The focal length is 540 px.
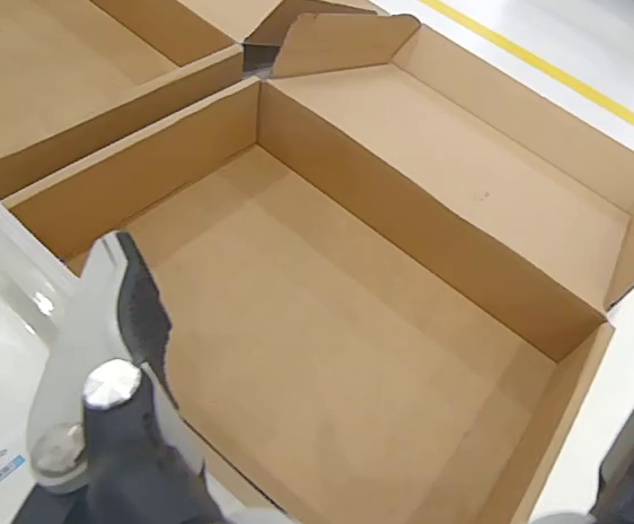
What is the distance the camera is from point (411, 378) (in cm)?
37.3

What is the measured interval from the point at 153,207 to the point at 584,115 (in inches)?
60.15

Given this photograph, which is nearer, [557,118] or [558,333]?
[558,333]

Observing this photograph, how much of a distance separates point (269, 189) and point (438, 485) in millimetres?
254

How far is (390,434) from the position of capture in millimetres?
351

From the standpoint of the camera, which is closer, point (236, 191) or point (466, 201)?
point (466, 201)

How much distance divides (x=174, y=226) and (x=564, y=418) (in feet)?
0.978

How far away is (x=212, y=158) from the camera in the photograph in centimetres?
44.7

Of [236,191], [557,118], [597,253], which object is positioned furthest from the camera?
[557,118]

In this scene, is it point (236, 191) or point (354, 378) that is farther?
point (236, 191)

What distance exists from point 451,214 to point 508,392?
0.434 ft

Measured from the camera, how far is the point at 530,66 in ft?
5.532

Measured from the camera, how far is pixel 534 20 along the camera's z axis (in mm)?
1880

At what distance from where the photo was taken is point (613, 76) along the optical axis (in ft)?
5.689

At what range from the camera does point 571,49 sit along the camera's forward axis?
1.805 metres

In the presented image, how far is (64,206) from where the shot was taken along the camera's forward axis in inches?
14.52

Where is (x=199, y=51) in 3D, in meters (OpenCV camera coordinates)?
(-0.108, -0.187, 0.491)

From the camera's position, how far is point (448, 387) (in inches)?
14.65

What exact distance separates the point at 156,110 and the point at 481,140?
0.915ft

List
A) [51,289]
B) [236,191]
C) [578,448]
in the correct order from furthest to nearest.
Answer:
[236,191]
[578,448]
[51,289]

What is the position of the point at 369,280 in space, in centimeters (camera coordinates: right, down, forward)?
(3.7, 1.4, 41.4)

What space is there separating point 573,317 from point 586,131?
0.243 metres

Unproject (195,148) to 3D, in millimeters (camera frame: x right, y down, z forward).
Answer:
(-92, -86, 425)
